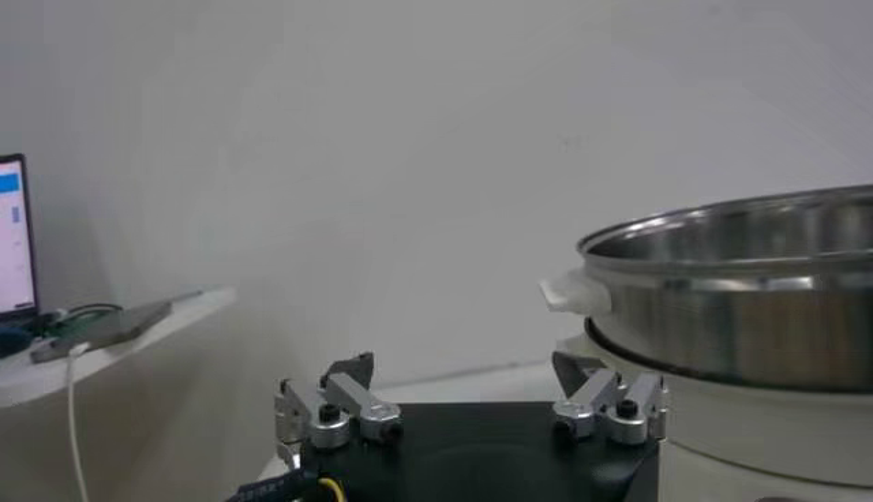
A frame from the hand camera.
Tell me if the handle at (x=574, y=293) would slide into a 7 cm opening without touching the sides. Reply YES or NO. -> YES
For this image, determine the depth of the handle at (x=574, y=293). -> Maybe 34.2 cm.
